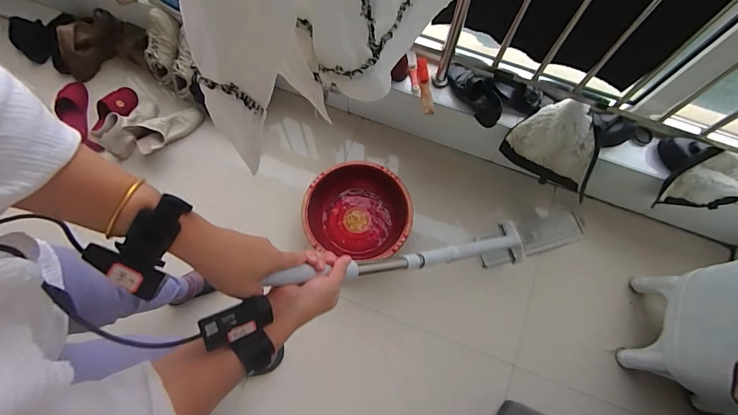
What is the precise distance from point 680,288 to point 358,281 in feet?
3.40

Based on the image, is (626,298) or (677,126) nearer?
(677,126)

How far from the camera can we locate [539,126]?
1200 mm

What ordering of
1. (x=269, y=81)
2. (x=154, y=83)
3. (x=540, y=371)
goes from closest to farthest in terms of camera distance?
1. (x=269, y=81)
2. (x=540, y=371)
3. (x=154, y=83)

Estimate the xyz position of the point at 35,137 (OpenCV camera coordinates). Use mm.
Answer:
(-250, -53, 275)

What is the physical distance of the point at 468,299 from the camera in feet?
4.38

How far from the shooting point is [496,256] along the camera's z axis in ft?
4.30

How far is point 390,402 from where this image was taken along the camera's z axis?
120.2 cm

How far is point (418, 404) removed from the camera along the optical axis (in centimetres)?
119.9

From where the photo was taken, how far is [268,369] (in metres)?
1.23

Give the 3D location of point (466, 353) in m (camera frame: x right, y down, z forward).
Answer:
(0.341, 0.508, 1.282)

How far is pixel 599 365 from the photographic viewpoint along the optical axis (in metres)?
1.30

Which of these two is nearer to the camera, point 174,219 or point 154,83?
point 174,219

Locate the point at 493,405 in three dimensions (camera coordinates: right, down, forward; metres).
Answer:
(0.407, 0.645, 1.198)

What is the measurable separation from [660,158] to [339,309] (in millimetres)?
1230

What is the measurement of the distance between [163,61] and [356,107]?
76.8cm

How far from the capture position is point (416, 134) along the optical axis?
152.6cm

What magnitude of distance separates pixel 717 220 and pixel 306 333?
159.4 cm

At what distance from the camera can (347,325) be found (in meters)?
1.31

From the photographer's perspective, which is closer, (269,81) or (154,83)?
(269,81)

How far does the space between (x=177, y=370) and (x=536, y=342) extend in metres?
1.27

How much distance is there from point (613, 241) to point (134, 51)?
2098mm

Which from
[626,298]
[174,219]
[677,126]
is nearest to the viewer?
[174,219]
